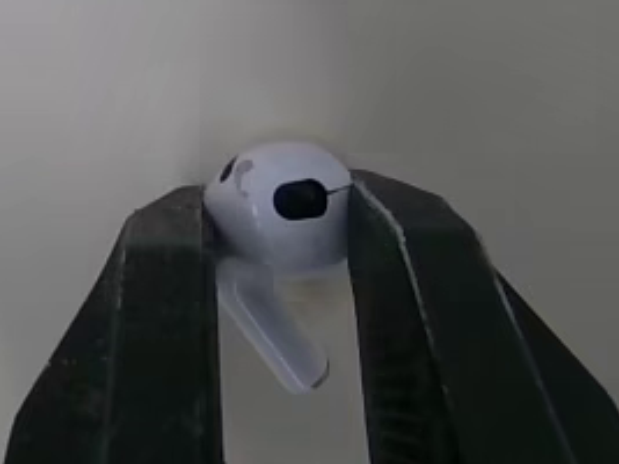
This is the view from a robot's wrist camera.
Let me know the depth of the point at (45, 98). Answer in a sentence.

The point at (45, 98) appears at a camera distance of 0.098 m.

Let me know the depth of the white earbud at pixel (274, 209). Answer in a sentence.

The white earbud at pixel (274, 209) appears at a camera distance of 0.092 m.

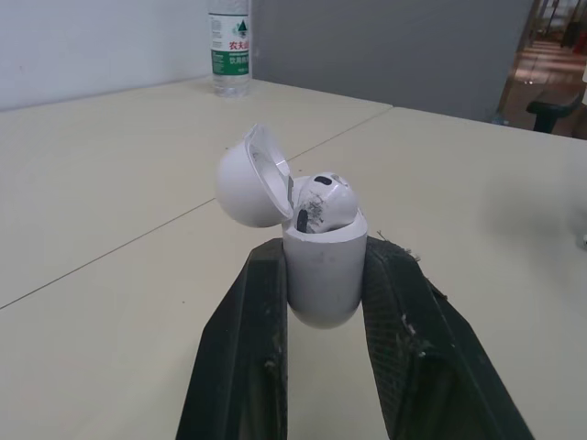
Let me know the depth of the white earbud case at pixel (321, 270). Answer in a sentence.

The white earbud case at pixel (321, 270) appears at a camera distance of 0.078 m.

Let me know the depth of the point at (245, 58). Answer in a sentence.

The point at (245, 58) appears at a camera distance of 0.599 m.

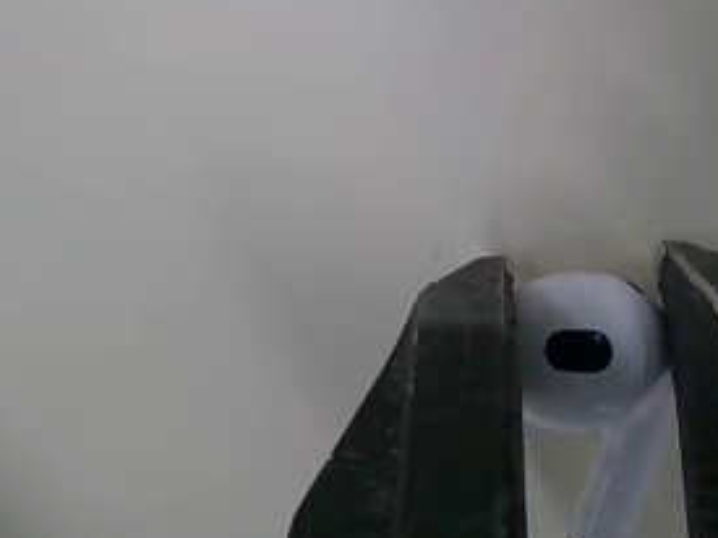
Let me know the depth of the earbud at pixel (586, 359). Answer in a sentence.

The earbud at pixel (586, 359) appears at a camera distance of 0.091 m.

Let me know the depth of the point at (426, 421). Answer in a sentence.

The point at (426, 421) appears at a camera distance of 0.073 m.

